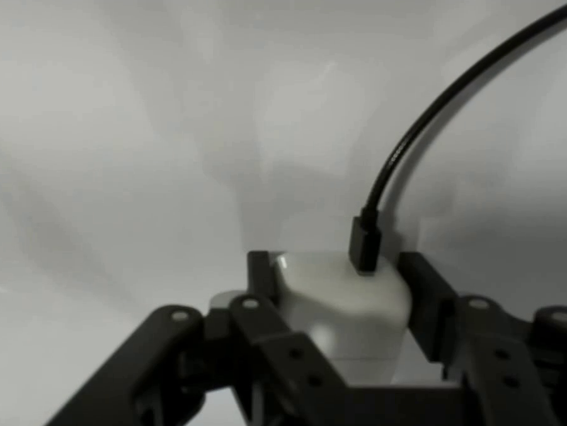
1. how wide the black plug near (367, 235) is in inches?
Close to 0.4 inches.
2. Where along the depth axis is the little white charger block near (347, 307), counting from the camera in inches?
The depth is 5.5 inches.
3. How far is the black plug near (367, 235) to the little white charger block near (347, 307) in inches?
Around 0.9 inches.
